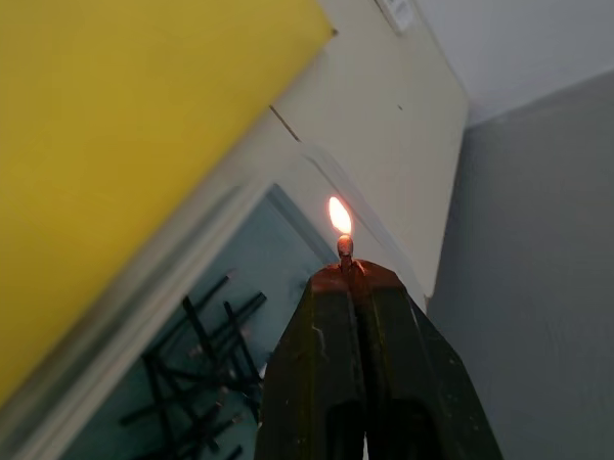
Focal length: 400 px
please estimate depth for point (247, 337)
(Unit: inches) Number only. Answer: 7.9
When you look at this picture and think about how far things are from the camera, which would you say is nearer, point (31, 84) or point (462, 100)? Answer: point (31, 84)
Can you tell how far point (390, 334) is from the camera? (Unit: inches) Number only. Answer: 2.7
